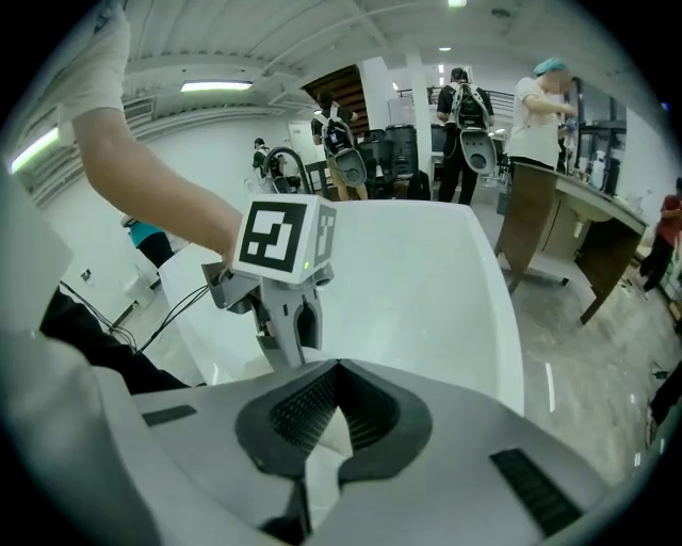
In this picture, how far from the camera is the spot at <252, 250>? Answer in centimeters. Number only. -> 11.5
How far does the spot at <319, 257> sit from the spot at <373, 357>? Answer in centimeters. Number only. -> 54.2
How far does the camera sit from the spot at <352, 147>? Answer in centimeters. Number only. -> 155.5
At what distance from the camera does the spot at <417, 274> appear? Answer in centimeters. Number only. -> 61.9
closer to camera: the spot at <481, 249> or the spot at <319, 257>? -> spot at <319, 257>
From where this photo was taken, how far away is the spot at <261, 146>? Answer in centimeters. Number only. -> 238.3
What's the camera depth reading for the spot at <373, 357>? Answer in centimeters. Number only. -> 55.7
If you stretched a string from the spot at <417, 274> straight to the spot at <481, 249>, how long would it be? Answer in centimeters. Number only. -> 32.8
